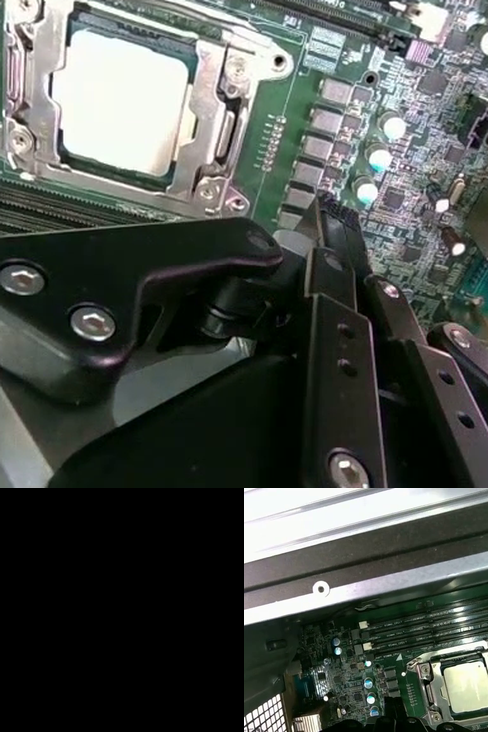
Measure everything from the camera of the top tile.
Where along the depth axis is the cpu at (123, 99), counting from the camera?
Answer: 16.9 cm
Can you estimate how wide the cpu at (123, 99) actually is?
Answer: 4.4 cm
